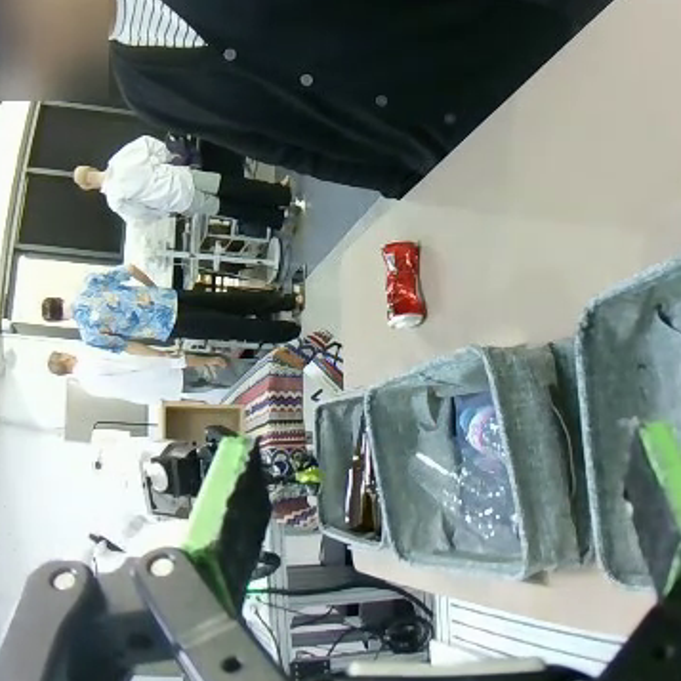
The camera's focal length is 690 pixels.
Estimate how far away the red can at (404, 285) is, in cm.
99.5
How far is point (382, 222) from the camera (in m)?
1.150
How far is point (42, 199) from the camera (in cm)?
579.9
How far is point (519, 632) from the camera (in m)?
0.765
